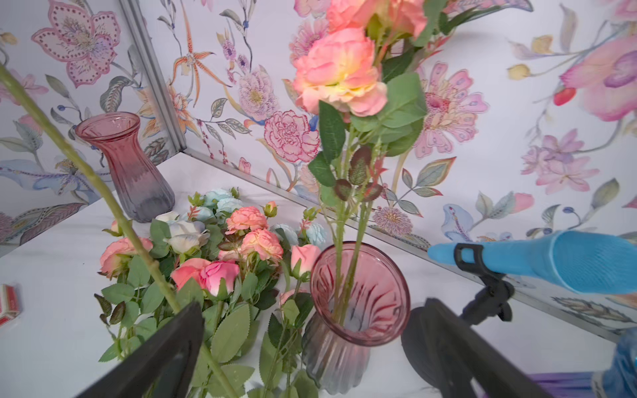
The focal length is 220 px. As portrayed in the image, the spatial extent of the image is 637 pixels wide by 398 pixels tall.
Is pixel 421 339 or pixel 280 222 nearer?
pixel 421 339

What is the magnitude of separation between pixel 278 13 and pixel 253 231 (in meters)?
0.370

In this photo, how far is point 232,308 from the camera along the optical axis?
0.332 m

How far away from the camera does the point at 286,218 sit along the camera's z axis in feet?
1.837

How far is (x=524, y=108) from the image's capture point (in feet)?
1.037

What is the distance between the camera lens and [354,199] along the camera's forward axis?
0.223m

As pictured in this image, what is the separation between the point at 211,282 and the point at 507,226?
528 mm

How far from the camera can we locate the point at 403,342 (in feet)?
1.230

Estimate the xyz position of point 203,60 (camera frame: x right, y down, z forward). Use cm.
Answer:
(-26.1, -29.5, 54.0)

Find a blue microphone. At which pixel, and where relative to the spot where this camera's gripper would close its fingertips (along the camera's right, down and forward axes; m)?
[569,262], offset (0.210, 0.004, 0.086)

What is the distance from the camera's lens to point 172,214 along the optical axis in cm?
49.8

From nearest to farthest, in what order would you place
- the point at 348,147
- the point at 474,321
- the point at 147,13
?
the point at 348,147 → the point at 474,321 → the point at 147,13

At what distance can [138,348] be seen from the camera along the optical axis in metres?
0.063

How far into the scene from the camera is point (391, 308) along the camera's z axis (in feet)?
0.732

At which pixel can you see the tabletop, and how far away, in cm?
(51,345), 35.1 cm

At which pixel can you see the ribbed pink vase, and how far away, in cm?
(330, 358), 26.6 cm

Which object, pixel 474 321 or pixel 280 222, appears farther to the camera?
pixel 280 222

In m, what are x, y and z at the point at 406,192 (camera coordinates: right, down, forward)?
(0.204, 0.003, 0.473)

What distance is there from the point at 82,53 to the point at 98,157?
23.3 cm

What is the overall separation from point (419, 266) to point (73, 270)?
70.5cm
